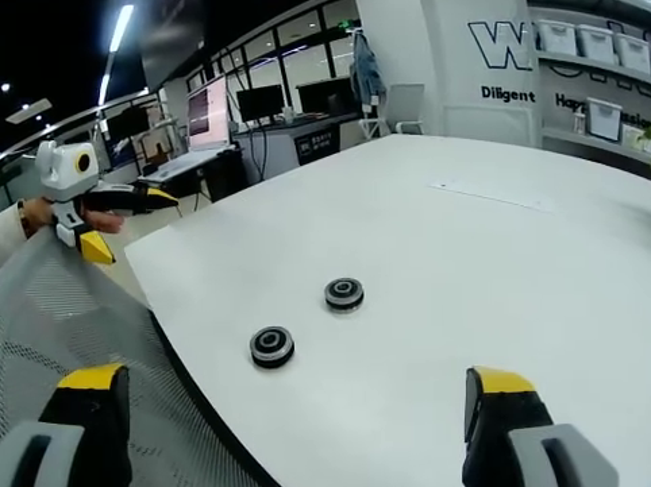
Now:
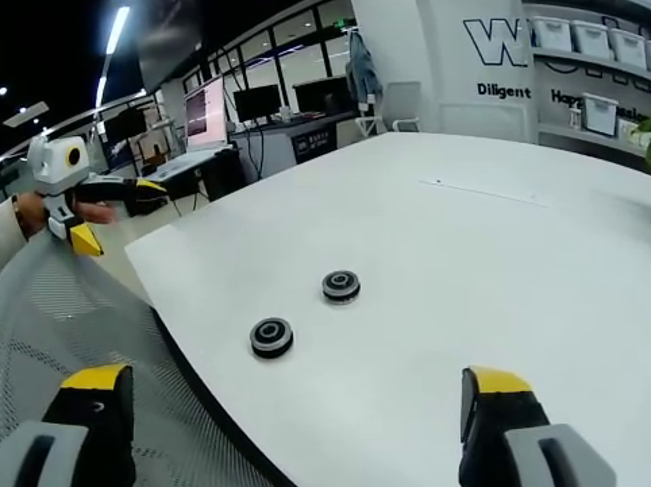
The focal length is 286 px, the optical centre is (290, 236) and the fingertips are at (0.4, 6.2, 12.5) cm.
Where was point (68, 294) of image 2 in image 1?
[66, 295]
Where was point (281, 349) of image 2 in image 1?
[282, 359]
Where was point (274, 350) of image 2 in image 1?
[275, 360]
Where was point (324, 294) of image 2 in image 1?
[327, 302]
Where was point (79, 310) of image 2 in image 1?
[76, 311]
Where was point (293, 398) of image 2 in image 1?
[295, 408]
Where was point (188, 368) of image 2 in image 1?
[186, 375]
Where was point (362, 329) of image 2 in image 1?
[366, 338]
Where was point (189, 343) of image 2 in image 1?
[188, 349]
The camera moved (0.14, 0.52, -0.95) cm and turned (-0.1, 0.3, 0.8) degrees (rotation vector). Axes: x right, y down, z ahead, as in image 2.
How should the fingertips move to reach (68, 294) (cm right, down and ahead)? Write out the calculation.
In image 1: (66, 295)
Lens distortion: too large to triangulate
Estimated depth ≈ 23.5 cm
Right of the camera ≈ -24.0 cm
Down from the camera ≈ 6.3 cm
From the fingertips = (right, down, depth) - fingertips = (-24.0, 6.3, 23.5) - (0.4, 6.2, 12.5) = (-24.4, 0.1, 11.0) cm
Would closing now pinch that exact spot? no
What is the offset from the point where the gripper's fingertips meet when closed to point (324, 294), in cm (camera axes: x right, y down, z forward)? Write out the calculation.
In image 1: (327, 302)
Lens distortion: small
Without the rotation = (327, 302) rotated by (0.1, -0.3, -0.8) degrees = (326, 301)
Shift in y = 301 - 294 = 7 px, too small to triangulate
Estimated depth ≈ 32.1 cm
Right of the camera ≈ 3.9 cm
Down from the camera ≈ 6.7 cm
From the fingertips = (right, down, depth) - fingertips = (3.9, 6.7, 32.1) - (0.4, 6.2, 12.5) = (3.5, 0.5, 19.6) cm
Would closing now pinch that exact spot? no
